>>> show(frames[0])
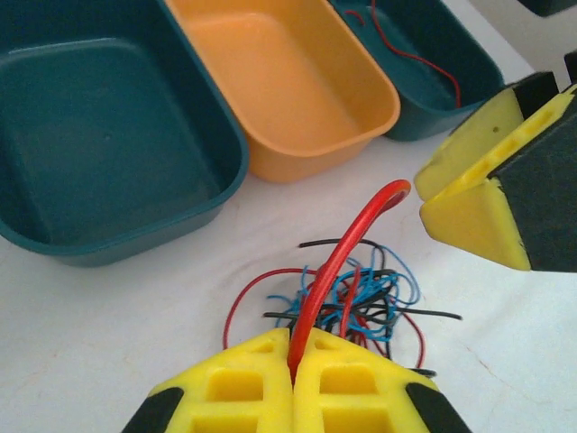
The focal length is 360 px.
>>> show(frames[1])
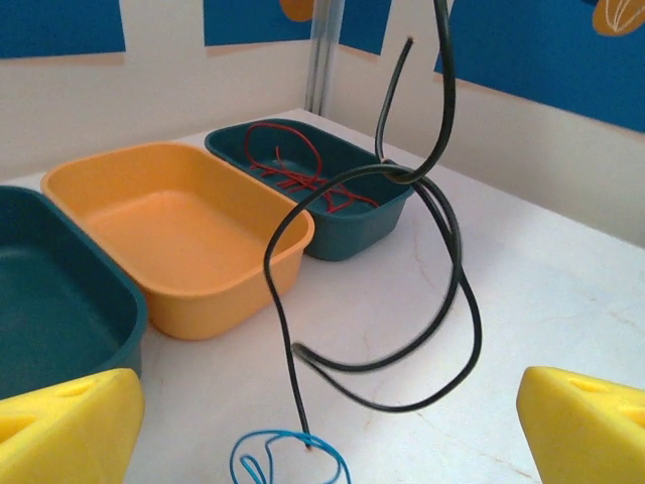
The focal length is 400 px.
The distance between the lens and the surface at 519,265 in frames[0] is 114 millimeters.
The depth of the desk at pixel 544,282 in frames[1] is 440 millimeters.
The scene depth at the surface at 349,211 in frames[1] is 497 millimeters.
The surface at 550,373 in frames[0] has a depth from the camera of 325 millimeters.
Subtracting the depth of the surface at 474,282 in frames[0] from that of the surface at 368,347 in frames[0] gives -60 millimeters.
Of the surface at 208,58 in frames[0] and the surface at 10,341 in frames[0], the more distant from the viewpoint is the surface at 208,58 in frames[0].
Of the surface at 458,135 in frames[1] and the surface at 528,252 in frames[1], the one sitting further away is the surface at 458,135 in frames[1].
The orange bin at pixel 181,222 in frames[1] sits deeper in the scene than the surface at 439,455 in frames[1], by 168 millimeters.
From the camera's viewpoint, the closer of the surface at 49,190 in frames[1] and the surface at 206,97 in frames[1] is the surface at 49,190 in frames[1].
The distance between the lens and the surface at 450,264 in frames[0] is 347 millimeters.
